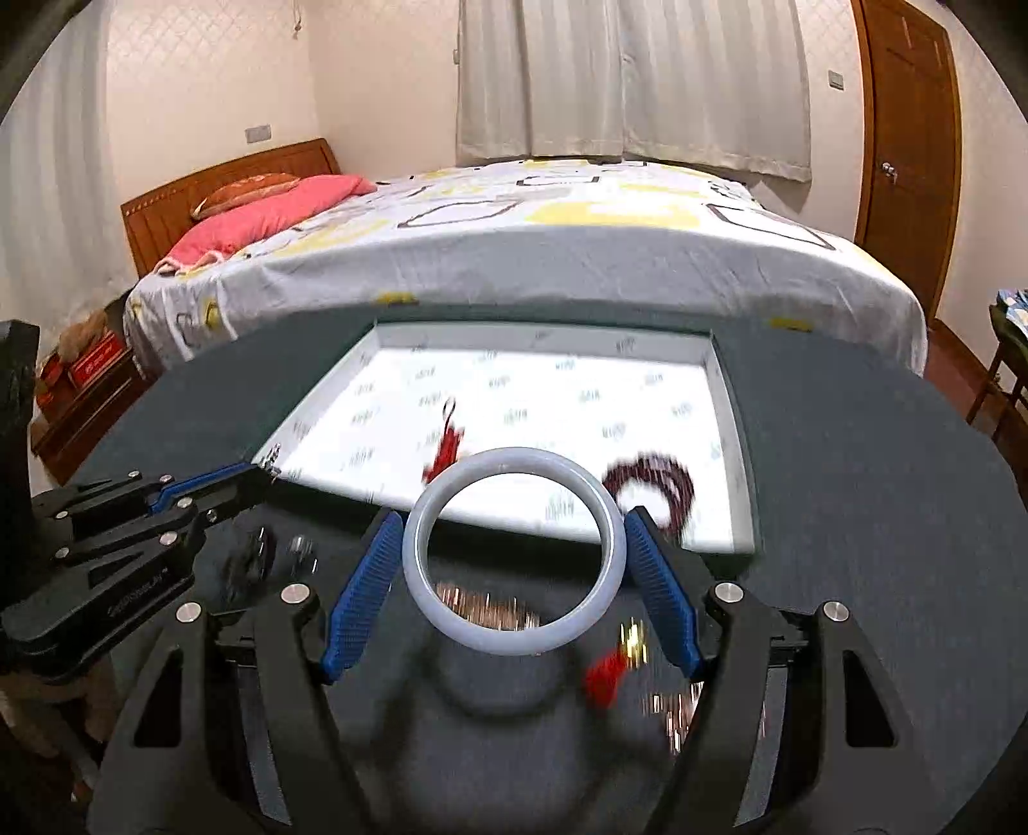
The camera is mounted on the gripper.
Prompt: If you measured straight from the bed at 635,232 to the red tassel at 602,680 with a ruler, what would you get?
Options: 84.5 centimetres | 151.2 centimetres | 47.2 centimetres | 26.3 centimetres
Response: 47.2 centimetres

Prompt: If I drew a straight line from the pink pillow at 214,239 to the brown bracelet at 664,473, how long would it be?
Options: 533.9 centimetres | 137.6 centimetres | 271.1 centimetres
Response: 137.6 centimetres

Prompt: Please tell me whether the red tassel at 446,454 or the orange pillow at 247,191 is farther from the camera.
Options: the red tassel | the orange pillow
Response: the orange pillow

